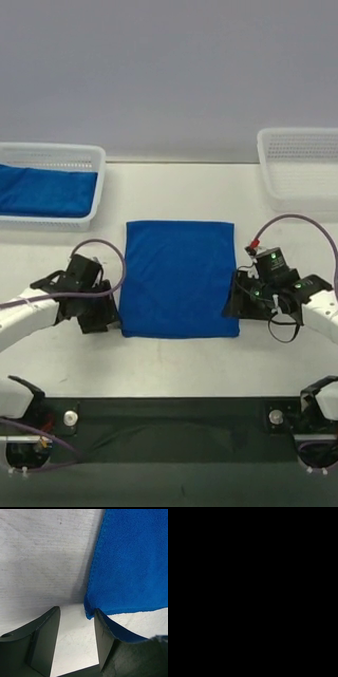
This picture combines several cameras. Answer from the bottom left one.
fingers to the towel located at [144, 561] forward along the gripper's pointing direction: 5 cm
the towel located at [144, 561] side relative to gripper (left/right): Right
